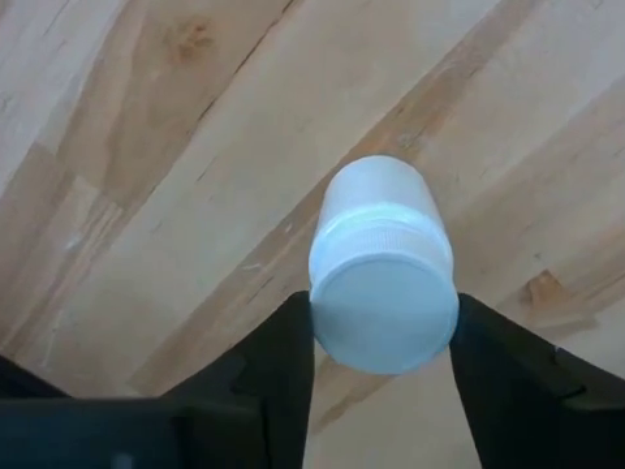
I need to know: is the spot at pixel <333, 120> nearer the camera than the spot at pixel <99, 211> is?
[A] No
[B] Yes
B
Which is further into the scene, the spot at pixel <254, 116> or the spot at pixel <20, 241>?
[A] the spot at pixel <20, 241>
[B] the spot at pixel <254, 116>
A
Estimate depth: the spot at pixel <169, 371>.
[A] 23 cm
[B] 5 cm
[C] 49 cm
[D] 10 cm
A
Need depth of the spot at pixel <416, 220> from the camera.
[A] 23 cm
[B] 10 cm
B
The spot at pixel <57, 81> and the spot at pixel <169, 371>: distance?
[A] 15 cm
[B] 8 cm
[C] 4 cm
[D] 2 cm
A
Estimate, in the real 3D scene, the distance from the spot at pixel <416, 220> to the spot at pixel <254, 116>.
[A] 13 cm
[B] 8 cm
B
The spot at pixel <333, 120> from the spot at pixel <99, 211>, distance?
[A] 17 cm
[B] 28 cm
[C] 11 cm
C
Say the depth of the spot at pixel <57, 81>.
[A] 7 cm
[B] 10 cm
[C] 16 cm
C
